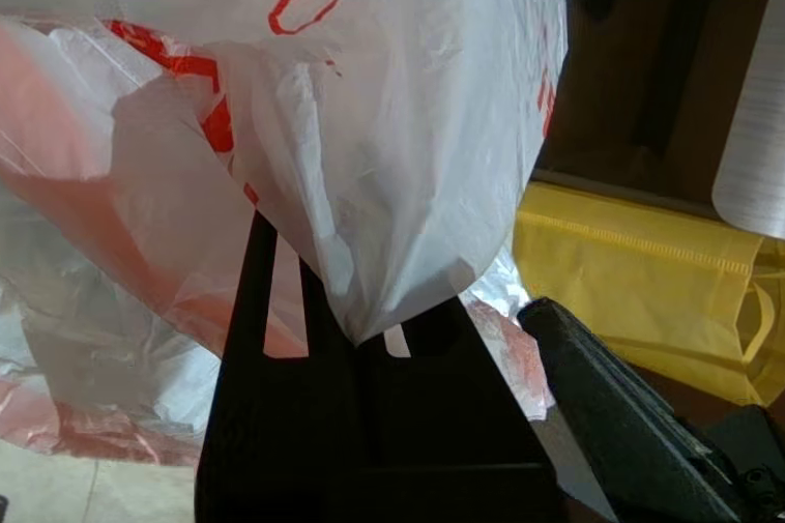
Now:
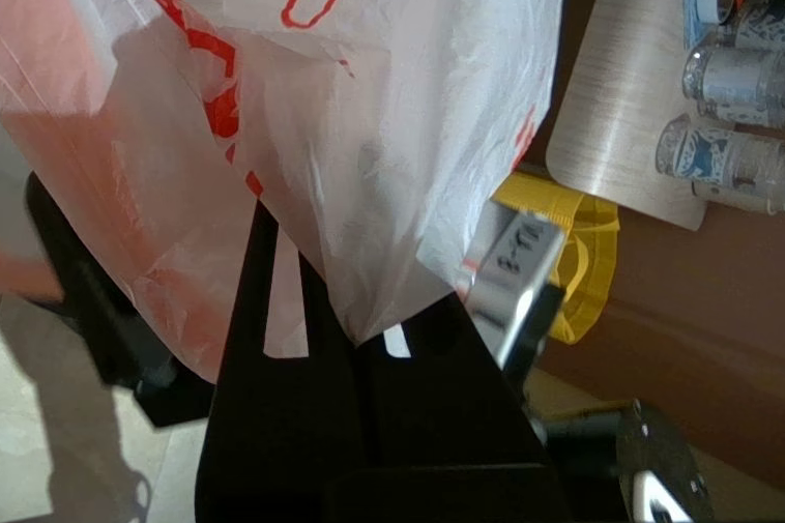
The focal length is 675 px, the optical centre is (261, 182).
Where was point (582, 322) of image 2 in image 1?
[771, 385]
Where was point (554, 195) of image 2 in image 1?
[725, 238]
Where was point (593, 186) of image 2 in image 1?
[777, 228]
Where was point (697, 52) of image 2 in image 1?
out of view
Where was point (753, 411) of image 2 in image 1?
out of view
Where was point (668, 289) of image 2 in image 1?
out of view
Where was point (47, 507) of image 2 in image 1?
out of view
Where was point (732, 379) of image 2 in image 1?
out of view
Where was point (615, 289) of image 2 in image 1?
out of view
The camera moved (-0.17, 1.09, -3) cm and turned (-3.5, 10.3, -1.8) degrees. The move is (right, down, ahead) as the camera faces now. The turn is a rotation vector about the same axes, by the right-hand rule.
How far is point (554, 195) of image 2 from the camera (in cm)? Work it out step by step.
Same point in image 1: (725, 238)
Lens distortion: small
Corrected for the turn = (725, 238) rotated by (3.5, -10.3, 1.8) degrees = (562, 204)
Shift in y = 204 - 195 = 9 px, too small to triangulate
Depth by eye ≈ 79.3 cm
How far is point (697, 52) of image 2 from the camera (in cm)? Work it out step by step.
Same point in image 1: out of view, so can't triangulate
Depth by eye ≈ 77.2 cm
